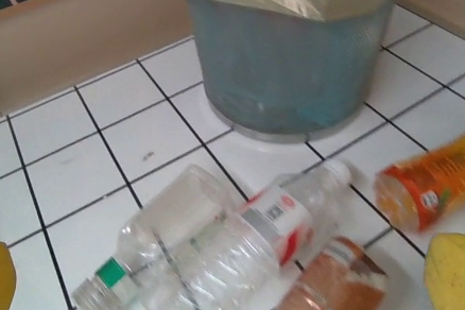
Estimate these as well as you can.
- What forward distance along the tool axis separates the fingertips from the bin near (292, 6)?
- 264 mm
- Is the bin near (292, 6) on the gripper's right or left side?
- right
